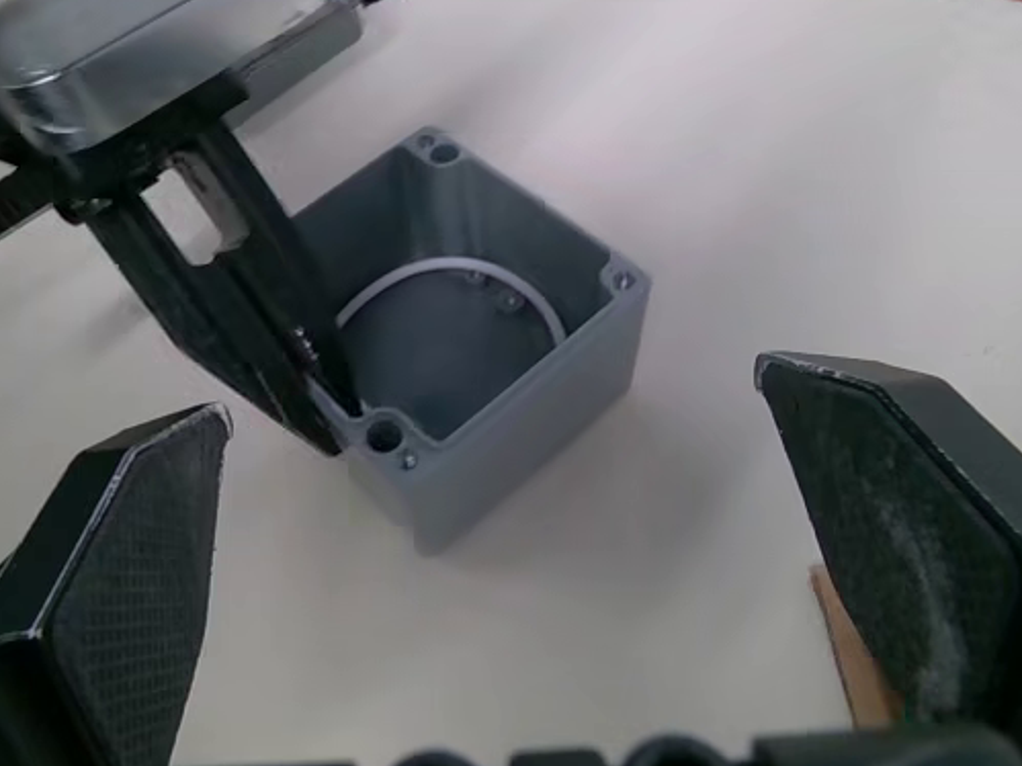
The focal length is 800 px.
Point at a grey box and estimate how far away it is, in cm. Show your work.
Position in the image: (488, 316)
Edge pixels: (339, 187), (562, 447)
Size in pixels = √((562 - 339)² + (447 - 187)²) = 343 px
Real size ≈ 8.2 cm
Depth = focal length × real size / size in pixels = 800 × 8.2 / 343 = 19.1 cm
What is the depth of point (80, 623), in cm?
6.6
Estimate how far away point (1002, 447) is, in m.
0.069
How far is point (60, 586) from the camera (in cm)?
6.5
